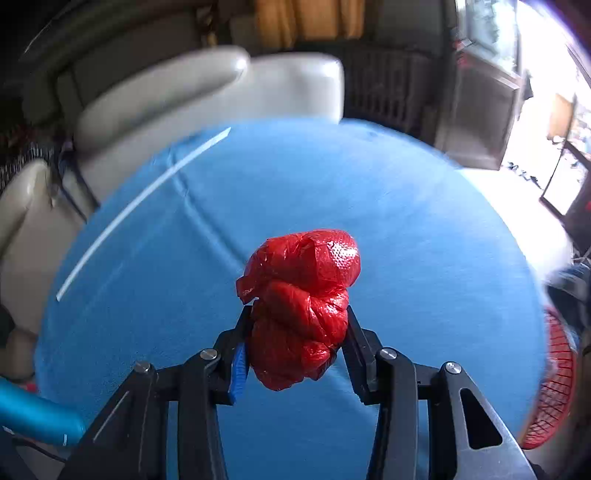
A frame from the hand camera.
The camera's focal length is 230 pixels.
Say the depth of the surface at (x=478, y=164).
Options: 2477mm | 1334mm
1334mm
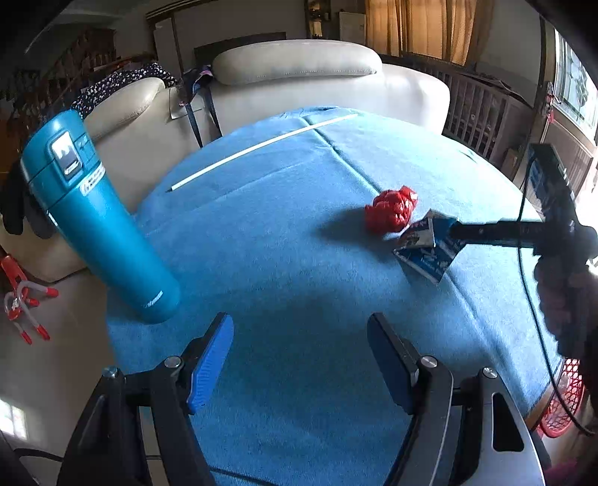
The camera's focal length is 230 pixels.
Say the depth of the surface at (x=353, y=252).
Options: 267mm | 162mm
267mm
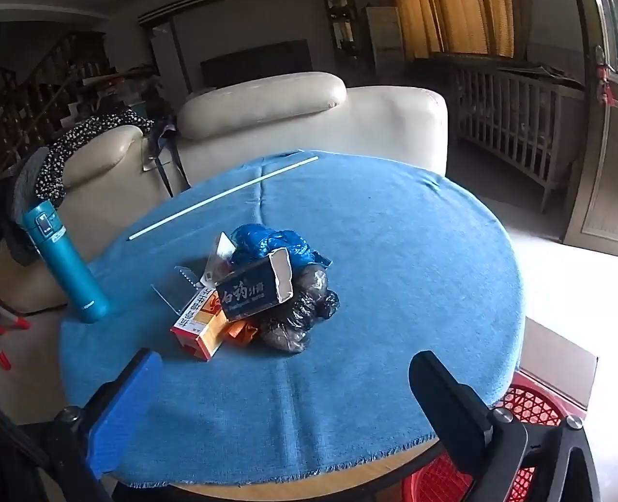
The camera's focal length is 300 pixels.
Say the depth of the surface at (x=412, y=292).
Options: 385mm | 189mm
385mm
